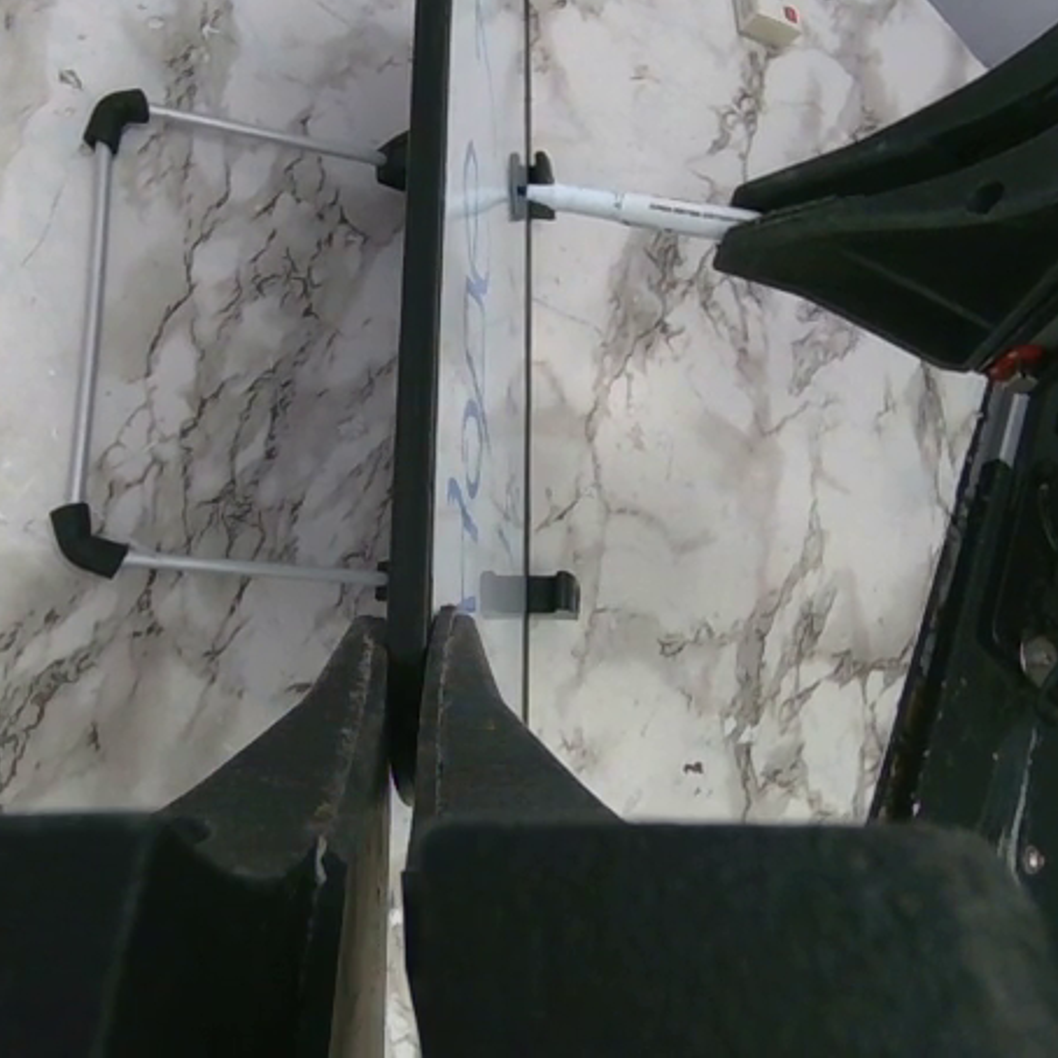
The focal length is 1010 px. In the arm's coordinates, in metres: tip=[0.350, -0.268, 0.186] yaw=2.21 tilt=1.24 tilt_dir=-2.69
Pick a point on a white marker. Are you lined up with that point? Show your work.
White marker: pixel (637, 208)
Spot straight below the gripper: (161, 740)
Gap right in the picture ≈ 0.106 m
Gap up in the picture ≈ 0.152 m
Picture right, in the arm's axes = (cos(yaw), sin(yaw)) = (cos(2.21), sin(2.21)) = (-0.597, 0.803)
Picture up, in the arm's axes = (-sin(yaw), cos(yaw)) = (-0.803, -0.597)
Move = gap right · picture right + gap up · picture up = 0.106 · (-0.597, 0.803) + 0.152 · (-0.803, -0.597) = (-0.185, -0.006) m
New position = tip + move = (0.350, -0.268) + (-0.185, -0.006) = (0.165, -0.274) m
Distance to move = √((-0.185)² + (-0.006)²) = 0.185 m
Lined up (within 0.02 m)? 0.185 ≥ 0.02, so no
